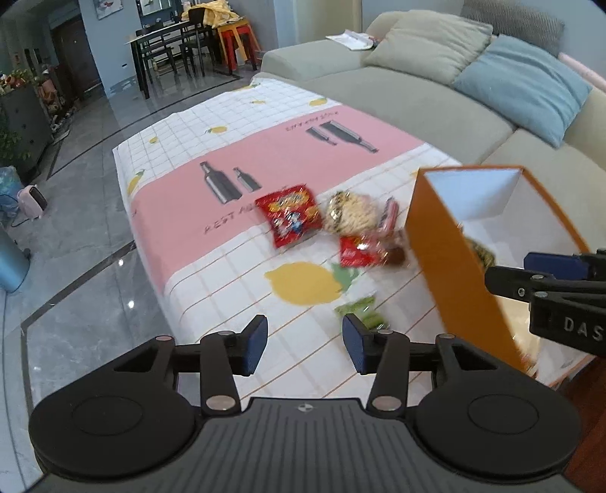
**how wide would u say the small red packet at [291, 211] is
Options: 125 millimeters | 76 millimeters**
76 millimeters

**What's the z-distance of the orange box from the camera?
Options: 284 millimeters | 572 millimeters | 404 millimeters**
404 millimeters

